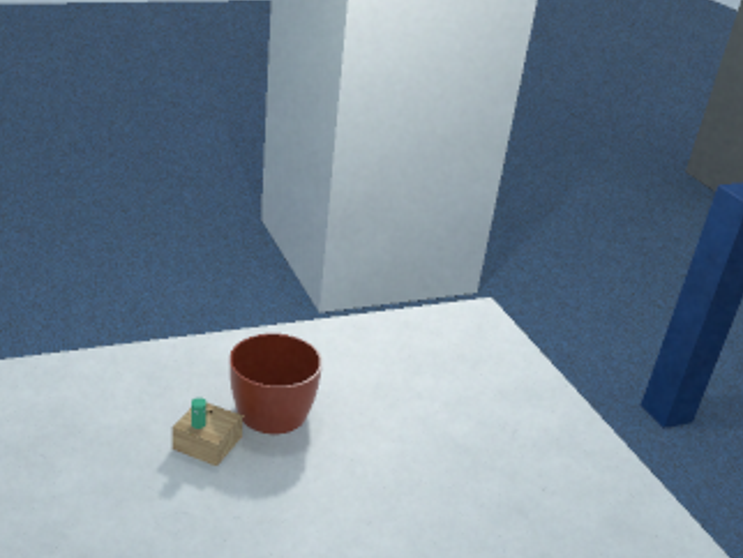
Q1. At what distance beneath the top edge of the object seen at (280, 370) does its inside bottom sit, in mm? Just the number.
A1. 76

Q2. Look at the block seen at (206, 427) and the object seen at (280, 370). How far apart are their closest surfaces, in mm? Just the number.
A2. 10

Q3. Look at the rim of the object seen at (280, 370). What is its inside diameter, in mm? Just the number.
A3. 110

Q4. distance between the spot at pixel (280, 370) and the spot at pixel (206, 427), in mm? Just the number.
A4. 156

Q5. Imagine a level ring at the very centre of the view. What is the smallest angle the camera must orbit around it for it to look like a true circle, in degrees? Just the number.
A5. 60

